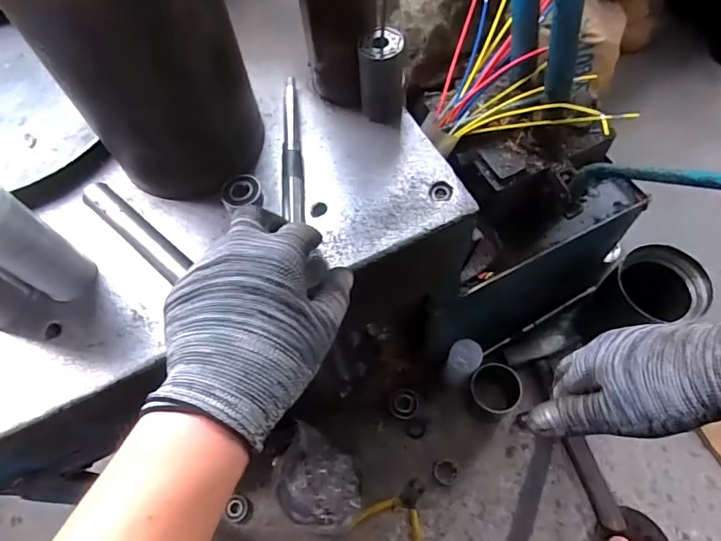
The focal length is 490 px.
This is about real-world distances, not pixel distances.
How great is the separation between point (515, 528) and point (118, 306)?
23.60 inches

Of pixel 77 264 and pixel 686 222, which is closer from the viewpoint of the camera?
pixel 77 264

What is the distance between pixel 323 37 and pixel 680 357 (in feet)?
1.19

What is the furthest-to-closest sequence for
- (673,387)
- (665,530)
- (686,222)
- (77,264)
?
(686,222), (665,530), (77,264), (673,387)

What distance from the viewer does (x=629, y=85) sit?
115.5 centimetres

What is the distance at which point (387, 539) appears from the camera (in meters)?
0.68

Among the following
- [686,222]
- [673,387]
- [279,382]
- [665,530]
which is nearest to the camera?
[279,382]

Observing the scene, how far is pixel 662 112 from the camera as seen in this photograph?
3.637 ft

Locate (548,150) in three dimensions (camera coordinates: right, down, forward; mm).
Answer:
(206, -131, 538)

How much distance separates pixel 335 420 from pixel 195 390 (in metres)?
0.53

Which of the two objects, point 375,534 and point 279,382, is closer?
point 279,382

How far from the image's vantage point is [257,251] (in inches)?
11.64

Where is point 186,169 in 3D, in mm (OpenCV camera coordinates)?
(-140, -81, 396)

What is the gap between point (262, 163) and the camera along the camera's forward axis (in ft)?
1.45

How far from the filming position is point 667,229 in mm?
868

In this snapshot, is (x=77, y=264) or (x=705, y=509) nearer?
(x=77, y=264)

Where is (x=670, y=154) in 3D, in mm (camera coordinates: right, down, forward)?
(697, -261, 1108)

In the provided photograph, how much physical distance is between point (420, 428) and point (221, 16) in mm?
601

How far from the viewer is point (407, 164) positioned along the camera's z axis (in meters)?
0.43

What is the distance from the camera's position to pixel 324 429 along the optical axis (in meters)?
0.75

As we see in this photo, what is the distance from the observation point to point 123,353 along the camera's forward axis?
0.37m

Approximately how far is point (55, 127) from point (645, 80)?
46.93 inches

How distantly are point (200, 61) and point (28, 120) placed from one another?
23.2cm
